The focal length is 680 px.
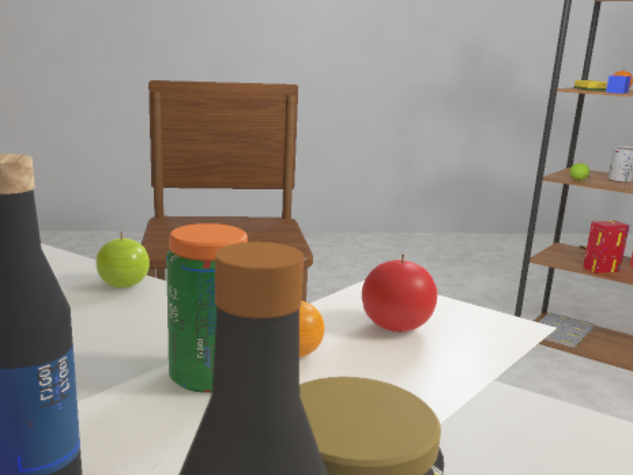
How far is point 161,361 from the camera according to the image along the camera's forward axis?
65.3 centimetres

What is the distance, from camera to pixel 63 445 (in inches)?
16.25

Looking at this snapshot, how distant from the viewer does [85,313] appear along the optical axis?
75.5 centimetres

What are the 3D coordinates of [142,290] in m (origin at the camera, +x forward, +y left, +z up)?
(0.835, 0.216, -0.066)

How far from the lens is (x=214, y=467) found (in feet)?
0.760

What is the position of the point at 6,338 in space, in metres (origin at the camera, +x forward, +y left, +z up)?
(0.376, 0.176, -0.057)

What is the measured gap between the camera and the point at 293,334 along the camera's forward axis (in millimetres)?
231

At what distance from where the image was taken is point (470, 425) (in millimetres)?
573

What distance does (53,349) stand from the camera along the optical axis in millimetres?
394

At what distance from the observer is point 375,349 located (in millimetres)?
707

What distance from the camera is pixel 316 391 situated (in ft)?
1.132
